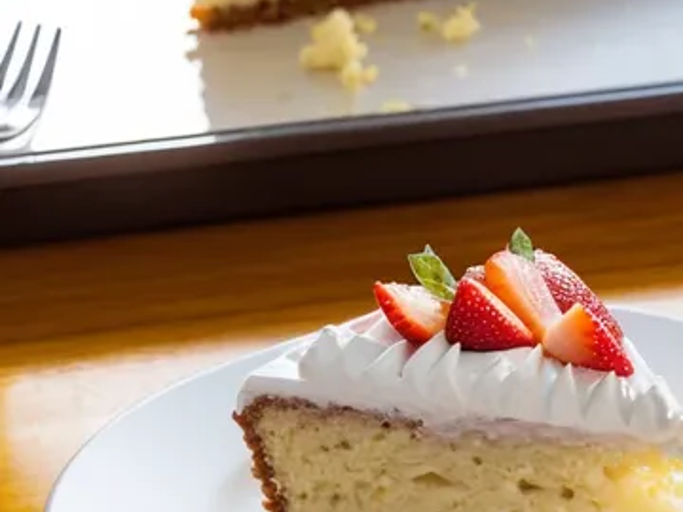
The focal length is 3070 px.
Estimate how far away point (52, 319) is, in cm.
99.6
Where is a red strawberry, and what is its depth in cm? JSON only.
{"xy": [484, 321], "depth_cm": 83.0}
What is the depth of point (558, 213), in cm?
104.9
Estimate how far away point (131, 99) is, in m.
1.066
